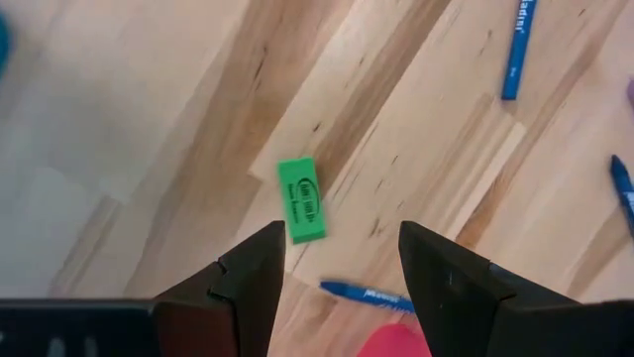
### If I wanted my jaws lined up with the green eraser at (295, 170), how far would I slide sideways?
2 centimeters left

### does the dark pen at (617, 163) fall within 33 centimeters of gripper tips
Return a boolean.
true

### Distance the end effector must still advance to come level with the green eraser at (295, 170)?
about 7 centimeters

